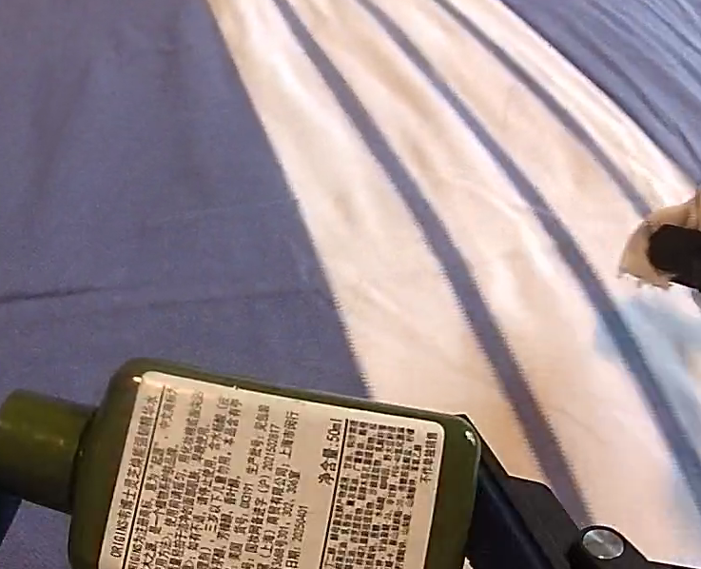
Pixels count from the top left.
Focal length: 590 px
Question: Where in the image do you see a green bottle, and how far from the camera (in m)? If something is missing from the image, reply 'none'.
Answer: (280, 504), 0.084 m

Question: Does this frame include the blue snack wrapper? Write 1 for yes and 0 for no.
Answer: 0

